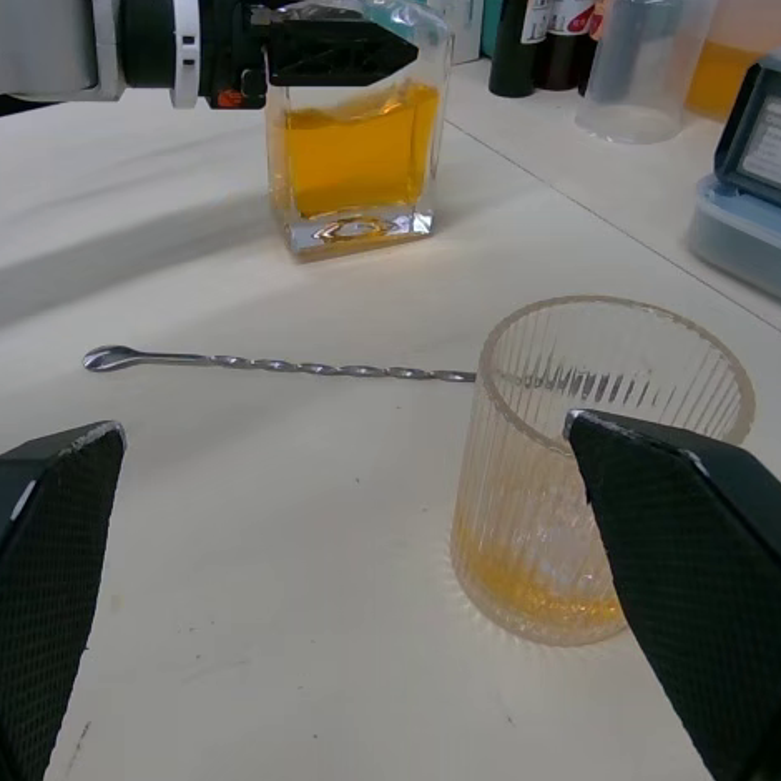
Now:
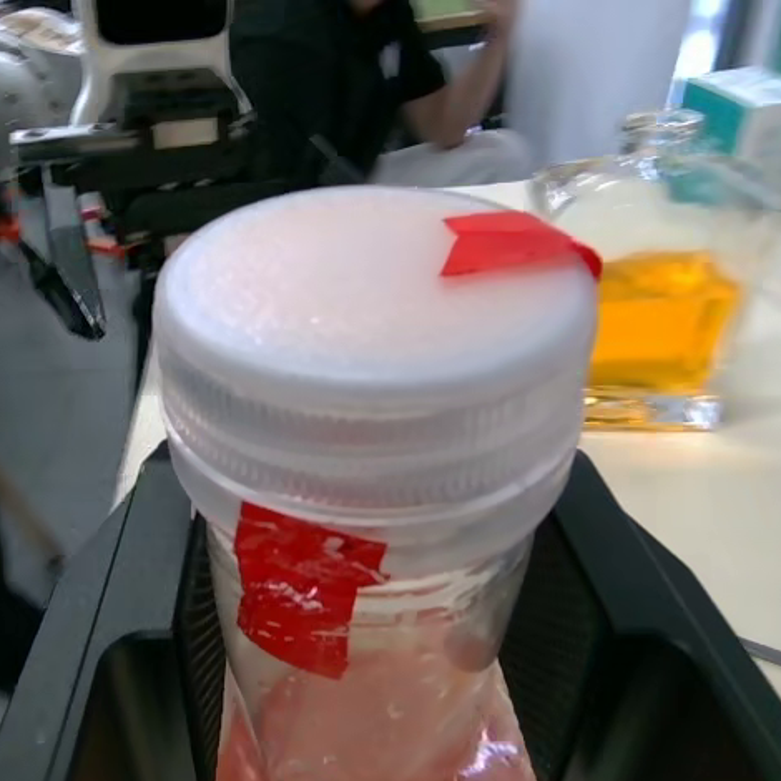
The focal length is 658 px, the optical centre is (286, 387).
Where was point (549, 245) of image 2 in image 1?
moved
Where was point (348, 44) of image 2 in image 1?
out of view
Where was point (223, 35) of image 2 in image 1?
out of view
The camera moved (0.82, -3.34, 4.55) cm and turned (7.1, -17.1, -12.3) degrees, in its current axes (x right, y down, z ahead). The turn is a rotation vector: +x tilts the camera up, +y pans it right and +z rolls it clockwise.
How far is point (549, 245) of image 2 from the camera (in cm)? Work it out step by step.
Match in image 1: it moved, so can't triangulate
Estimated depth ≈ 6.0 cm
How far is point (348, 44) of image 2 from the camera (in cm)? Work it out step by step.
Match in image 1: out of view, so can't triangulate
Estimated depth ≈ 91.8 cm
